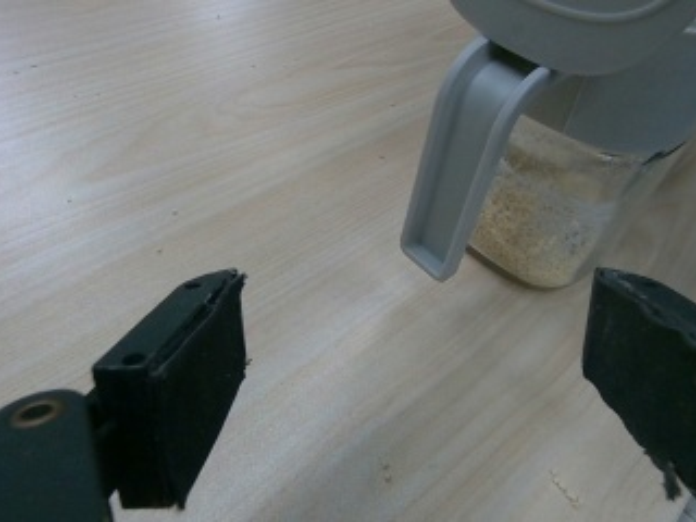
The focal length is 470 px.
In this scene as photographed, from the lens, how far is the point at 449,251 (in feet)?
0.484

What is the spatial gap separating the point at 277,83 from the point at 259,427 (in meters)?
0.204

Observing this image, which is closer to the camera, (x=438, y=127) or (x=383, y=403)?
(x=438, y=127)

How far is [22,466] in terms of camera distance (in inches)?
2.18

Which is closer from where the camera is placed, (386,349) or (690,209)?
(386,349)

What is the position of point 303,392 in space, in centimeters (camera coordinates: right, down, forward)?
(-1.4, 4.3, 15.5)

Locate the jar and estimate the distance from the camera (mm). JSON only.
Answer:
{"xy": [555, 216], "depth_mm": 159}

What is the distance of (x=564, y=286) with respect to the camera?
0.599 ft

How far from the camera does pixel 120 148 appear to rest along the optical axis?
0.232 m

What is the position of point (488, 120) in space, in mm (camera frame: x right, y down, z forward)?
(37, -37, 122)

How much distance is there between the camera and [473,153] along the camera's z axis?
5.09 inches

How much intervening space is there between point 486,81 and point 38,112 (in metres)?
0.232

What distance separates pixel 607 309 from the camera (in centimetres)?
8.6

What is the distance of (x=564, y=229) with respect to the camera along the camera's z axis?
0.529ft

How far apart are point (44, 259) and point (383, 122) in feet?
0.560

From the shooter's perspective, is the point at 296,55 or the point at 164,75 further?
the point at 296,55

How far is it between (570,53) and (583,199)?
0.190ft

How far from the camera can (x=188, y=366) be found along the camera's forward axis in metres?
0.074
